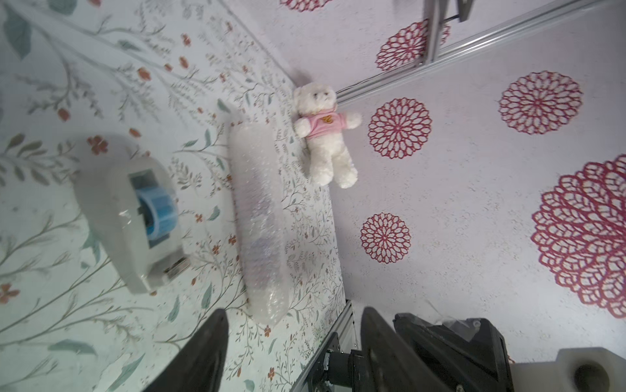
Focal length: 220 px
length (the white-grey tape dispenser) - 108 millimetres
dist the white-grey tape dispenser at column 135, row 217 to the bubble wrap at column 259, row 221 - 162 millimetres
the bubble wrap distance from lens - 321 millimetres
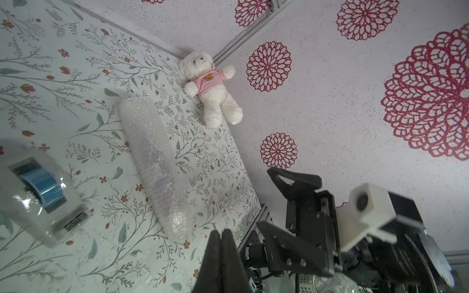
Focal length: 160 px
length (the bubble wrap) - 298 millimetres
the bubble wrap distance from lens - 332 millimetres
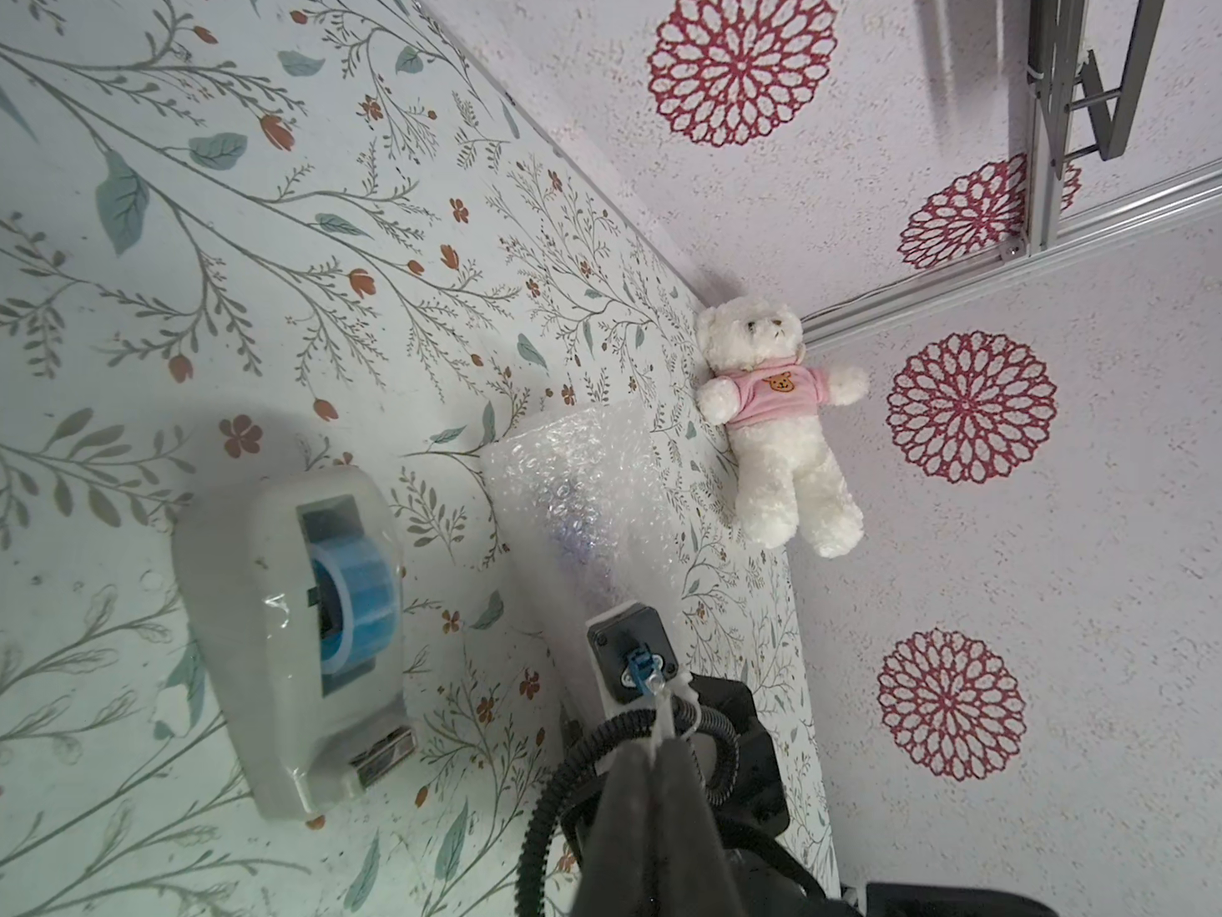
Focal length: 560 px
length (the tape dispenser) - 104 millimetres
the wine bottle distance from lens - 347 millimetres
